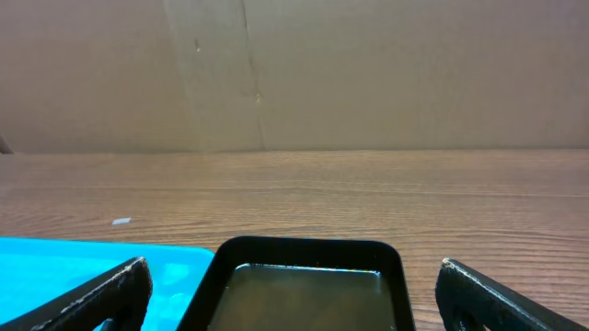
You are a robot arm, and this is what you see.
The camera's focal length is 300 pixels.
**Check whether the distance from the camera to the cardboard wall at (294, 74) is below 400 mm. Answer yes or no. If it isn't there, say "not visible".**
No.

